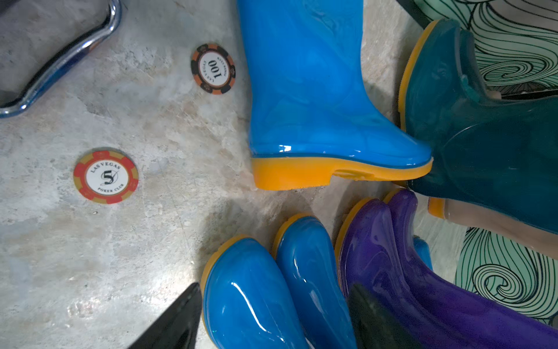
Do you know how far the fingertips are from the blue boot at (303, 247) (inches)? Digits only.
5.0
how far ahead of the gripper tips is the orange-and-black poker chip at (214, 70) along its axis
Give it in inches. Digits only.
5.6
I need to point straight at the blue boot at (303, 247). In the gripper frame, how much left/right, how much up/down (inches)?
1.2 right / 2.9 down
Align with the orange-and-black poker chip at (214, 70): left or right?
left
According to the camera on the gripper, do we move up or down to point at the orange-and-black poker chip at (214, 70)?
up
